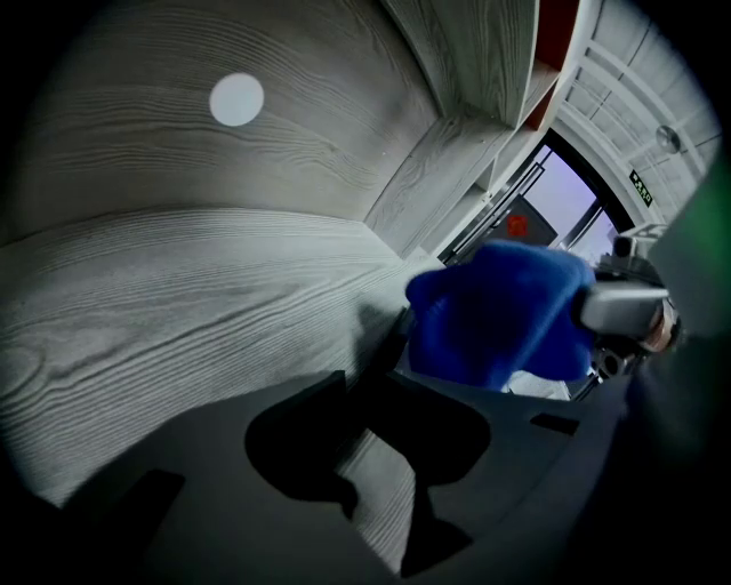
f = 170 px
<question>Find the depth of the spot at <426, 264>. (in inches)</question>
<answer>17.7</answer>
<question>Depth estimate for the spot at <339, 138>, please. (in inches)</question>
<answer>7.2</answer>
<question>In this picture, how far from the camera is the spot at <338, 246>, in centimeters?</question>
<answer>23.5</answer>
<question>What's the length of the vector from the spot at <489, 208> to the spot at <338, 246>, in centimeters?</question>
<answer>296.7</answer>
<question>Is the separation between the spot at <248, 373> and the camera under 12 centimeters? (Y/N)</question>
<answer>Y.</answer>
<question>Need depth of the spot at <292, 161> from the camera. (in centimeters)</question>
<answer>17.0</answer>
